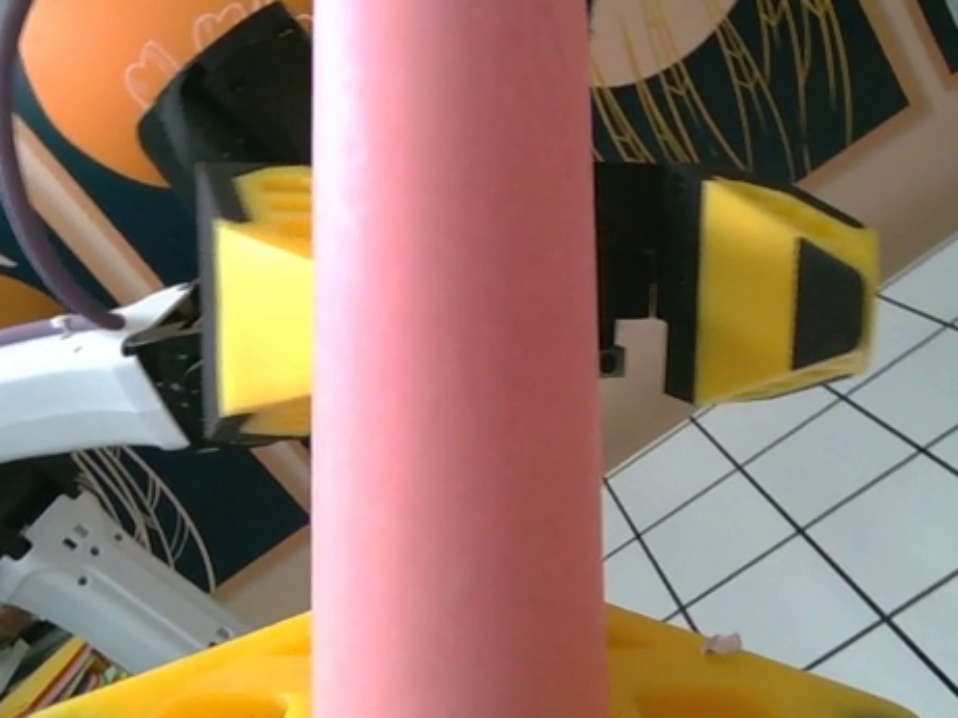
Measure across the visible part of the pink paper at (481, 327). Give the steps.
Actual span ≈ 1.9 cm
Opposite edges: (318, 327), (594, 327)
Span in the image = 594 − 318 = 276 px
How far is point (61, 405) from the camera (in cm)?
36.4
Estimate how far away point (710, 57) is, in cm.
72.9
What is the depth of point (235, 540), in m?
0.825
